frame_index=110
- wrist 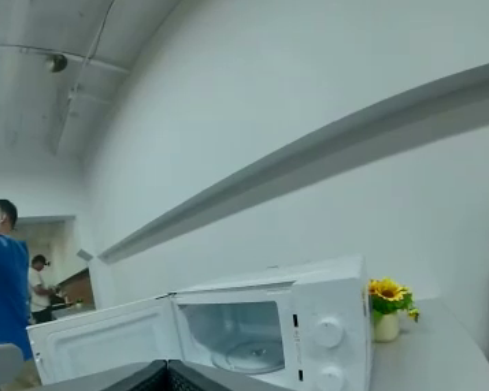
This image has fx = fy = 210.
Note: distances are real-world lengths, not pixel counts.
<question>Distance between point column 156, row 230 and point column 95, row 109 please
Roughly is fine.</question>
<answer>6 feet</answer>
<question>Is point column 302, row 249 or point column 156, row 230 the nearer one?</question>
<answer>Point column 302, row 249</answer>
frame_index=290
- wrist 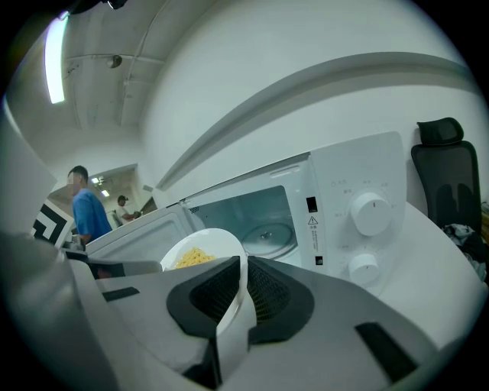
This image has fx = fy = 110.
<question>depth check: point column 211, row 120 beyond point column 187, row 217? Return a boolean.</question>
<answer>True</answer>
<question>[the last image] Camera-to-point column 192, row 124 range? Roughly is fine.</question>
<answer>3 feet</answer>
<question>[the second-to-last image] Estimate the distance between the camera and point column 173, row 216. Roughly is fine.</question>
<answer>5 feet</answer>
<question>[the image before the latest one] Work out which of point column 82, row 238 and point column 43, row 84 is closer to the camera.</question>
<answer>Point column 43, row 84</answer>
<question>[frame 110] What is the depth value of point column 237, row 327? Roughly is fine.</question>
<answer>2 feet</answer>
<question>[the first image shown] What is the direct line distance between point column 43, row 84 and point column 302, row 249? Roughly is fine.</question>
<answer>9 feet</answer>
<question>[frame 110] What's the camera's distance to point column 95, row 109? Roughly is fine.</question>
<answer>7 feet</answer>
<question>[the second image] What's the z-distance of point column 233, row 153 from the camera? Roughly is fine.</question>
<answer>3 feet</answer>
